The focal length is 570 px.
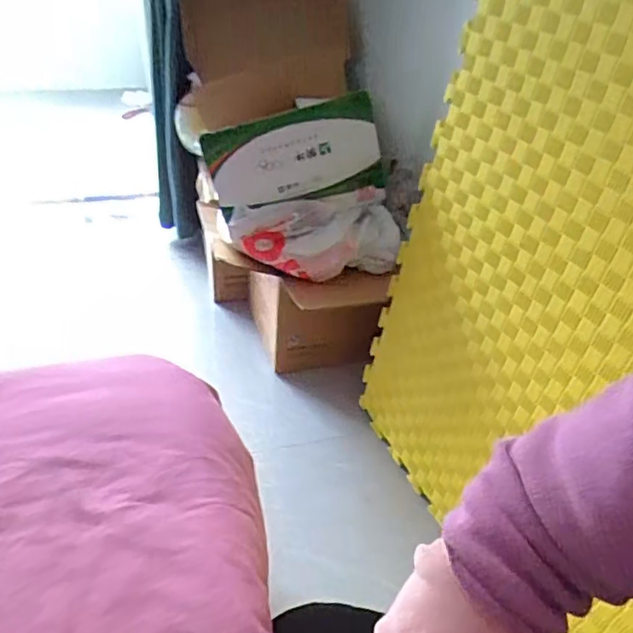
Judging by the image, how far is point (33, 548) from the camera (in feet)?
1.620

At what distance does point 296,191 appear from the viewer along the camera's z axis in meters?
1.158

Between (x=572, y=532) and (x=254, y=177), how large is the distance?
37.37 inches

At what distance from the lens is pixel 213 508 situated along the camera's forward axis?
1.742 ft

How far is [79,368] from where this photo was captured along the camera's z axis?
2.283 feet

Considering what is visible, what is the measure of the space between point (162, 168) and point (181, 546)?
4.645ft

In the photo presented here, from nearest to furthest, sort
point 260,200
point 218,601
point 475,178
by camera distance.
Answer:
point 218,601 → point 475,178 → point 260,200

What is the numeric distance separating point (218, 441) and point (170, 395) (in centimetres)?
8.9

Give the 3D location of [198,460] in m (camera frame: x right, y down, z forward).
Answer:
(-0.120, 0.146, 0.583)

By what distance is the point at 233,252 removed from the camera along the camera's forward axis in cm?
118.4

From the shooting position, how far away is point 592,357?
2.487 feet

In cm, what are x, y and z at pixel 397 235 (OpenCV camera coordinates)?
(17.9, -17.7, 126.4)

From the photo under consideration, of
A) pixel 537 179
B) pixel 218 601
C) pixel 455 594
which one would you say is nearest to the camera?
pixel 455 594

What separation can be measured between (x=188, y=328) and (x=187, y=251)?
1.035ft

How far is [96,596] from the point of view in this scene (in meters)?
0.460

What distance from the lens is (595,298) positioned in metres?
0.744

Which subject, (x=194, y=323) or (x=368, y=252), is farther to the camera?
(x=194, y=323)

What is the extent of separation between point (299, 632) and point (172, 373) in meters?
0.341

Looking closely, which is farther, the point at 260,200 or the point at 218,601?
the point at 260,200

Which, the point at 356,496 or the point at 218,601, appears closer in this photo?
the point at 218,601

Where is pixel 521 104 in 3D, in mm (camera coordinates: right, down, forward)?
(297, -307, 832)

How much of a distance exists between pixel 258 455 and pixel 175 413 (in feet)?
1.990

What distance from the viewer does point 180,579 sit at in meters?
0.464
